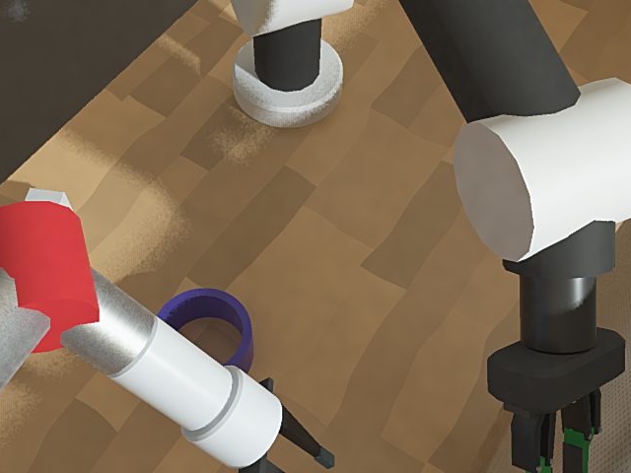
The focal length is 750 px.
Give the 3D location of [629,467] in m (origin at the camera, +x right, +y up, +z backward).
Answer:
(0.219, -0.161, -0.524)

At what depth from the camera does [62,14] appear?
1.319 metres

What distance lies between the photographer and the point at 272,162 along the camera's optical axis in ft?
2.837

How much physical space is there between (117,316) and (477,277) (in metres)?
0.451

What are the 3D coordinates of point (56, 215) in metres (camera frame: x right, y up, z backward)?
(-0.149, 0.012, -0.436)

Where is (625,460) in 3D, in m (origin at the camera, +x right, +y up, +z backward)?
(0.225, -0.163, -0.544)

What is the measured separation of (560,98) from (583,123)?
2.4 centimetres

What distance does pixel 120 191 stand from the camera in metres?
0.838

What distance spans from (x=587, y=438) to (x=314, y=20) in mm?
490

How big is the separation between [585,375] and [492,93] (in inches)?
8.16

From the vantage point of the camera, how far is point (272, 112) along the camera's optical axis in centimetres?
86.7

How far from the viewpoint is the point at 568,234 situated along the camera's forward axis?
0.498 meters

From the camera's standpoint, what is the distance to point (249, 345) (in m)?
0.699

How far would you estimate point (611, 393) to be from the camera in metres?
0.727

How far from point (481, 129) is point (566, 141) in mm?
55

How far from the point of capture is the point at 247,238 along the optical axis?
2.660 ft

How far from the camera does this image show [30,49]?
4.241 ft
